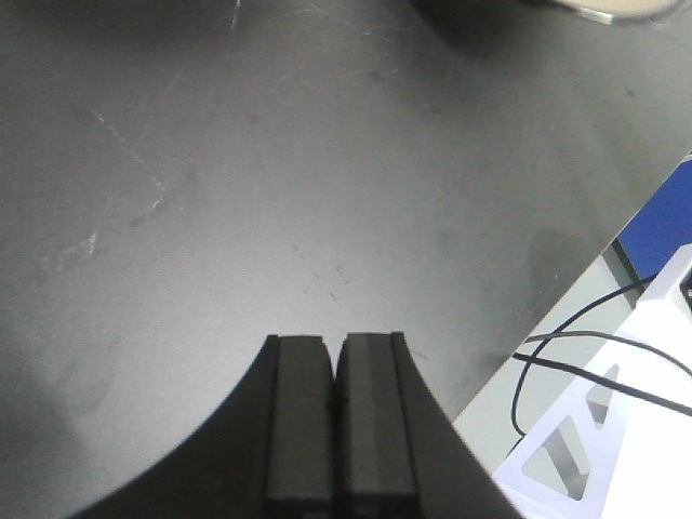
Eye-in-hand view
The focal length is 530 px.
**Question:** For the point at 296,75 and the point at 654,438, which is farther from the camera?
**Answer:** the point at 654,438

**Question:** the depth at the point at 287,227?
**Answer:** approximately 277 mm

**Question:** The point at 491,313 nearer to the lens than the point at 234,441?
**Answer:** no

